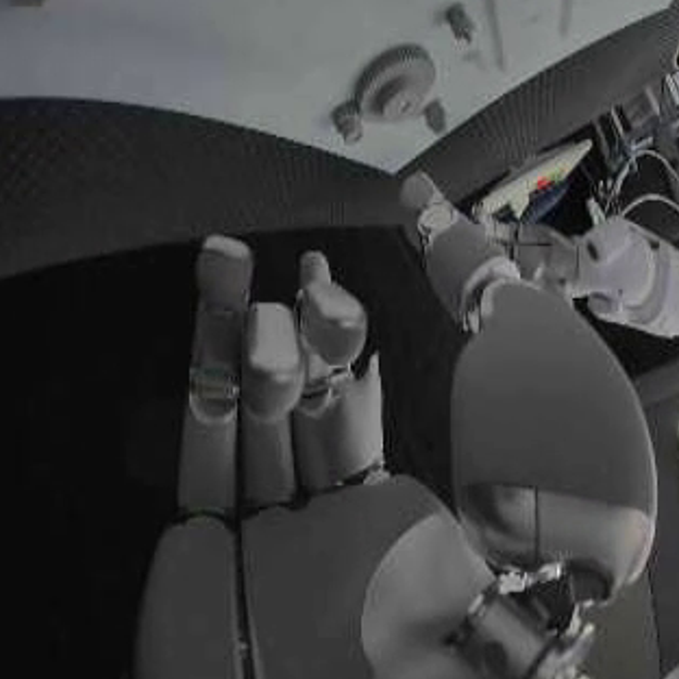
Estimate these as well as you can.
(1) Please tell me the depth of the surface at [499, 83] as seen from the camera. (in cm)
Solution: Depth: 21.2 cm.
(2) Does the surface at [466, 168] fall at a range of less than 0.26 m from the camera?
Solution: No
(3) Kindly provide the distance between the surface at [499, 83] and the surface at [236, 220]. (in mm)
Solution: They're about 285 mm apart.
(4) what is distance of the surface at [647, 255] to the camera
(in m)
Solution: Estimated at 0.194 m.
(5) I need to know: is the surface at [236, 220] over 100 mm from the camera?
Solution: Yes
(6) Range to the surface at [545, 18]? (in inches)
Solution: Depth: 5.0 in.
